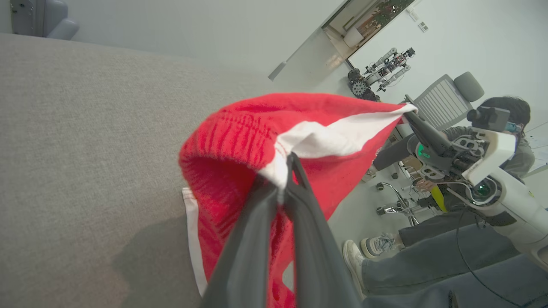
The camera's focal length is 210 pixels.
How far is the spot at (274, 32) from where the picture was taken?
about 0.948 meters
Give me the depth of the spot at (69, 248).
about 0.182 meters
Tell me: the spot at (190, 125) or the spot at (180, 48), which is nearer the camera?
the spot at (190, 125)
